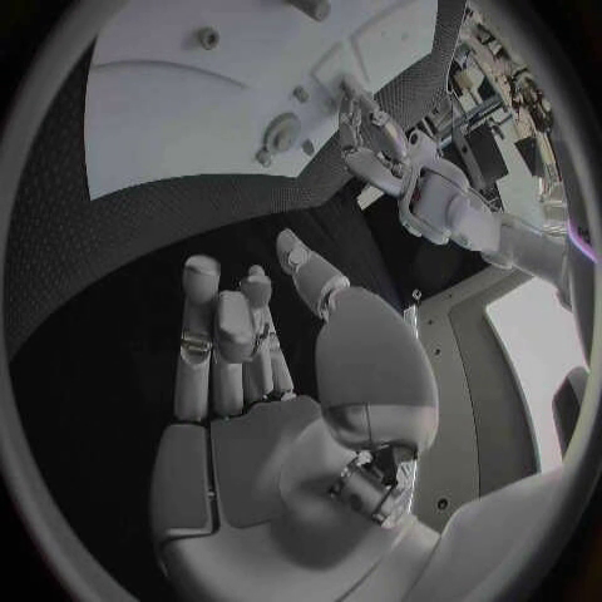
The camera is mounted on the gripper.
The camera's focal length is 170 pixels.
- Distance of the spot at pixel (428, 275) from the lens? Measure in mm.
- 2937 millimetres
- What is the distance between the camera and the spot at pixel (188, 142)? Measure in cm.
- 12.8 centimetres
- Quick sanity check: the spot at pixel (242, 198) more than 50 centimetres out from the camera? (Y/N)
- N
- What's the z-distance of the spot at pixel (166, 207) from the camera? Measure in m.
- 0.179 metres
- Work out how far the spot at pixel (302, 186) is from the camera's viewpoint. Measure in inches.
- 18.1 inches
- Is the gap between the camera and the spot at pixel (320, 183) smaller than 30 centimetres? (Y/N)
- N
